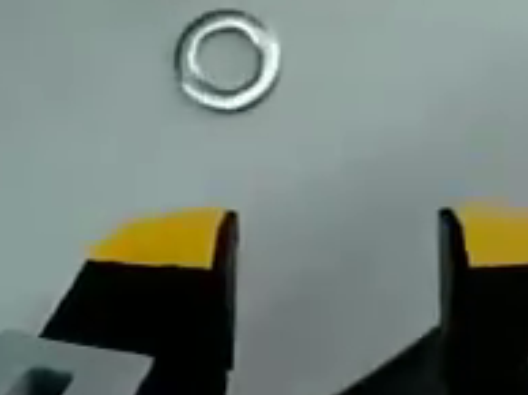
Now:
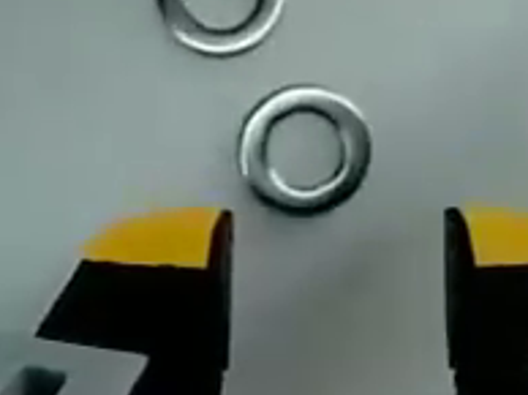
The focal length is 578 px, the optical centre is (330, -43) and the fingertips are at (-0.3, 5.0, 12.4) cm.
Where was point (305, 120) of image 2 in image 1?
[230, 35]
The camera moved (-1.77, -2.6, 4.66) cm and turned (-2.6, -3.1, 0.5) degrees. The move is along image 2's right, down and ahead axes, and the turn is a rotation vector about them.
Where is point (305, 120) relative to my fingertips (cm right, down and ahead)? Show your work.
In image 1: (230, 35)
Lens distortion: small
Corrected for the turn = (230, 35) rotated by (2.6, 3.1, -0.5) degrees = (263, 9)
Parallax in y = 9 - 120 = -111 px
Pixels from centre = 9 - (-43) = 52 px
Depth = (focal length * move down - pixels from centre * move ahead) / parallax = (578 * (-2.6) - 52 * 4.66) / (-111) = (-1502.8 - 242.32) / (-111) = -1745.12 / (-111) = 15.7 cm
Right of the camera = (x - centre x) * depth / focal length = (305 - 330) * 15.7 / 578 = -0.7 cm
Down from the camera = (y - centre y) * depth / focal length = (120 - (-43)) * 15.7 / 578 = 4.4 cm
Offset = (right, down, depth) - fingertips = (-0.7, 4.4, 15.7) - (-0.3, 5.0, 12.4) = (-0.4, -0.6, 3.3) cm
Between the fingers? no
